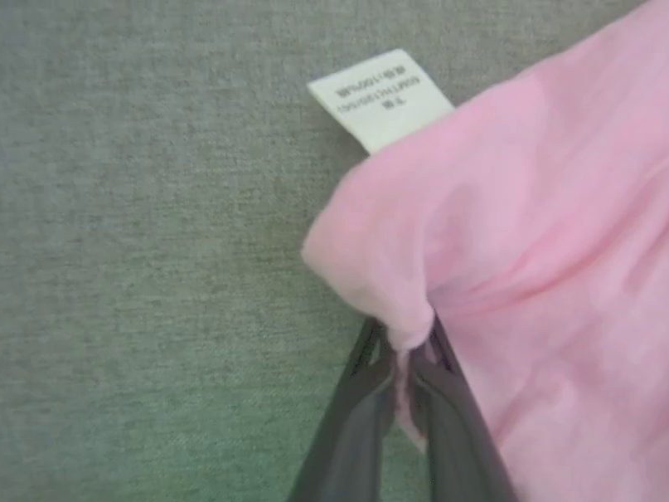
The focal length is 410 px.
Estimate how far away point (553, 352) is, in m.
0.112
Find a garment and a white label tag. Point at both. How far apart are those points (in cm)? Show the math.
Garment: pixel (644, 222), depth ≈ 11.7 cm
White label tag: pixel (383, 98), depth ≈ 10.5 cm
Difference in the image plane ≈ 8.1 cm
Depth difference = 11.7 − 10.5 = 1.2 cm
Straight-line distance = √(difference in the image plane² + depth difference²) = √(8.1² + 1.2²) = 8.2 cm
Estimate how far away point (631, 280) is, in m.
0.115
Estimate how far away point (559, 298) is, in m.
0.111
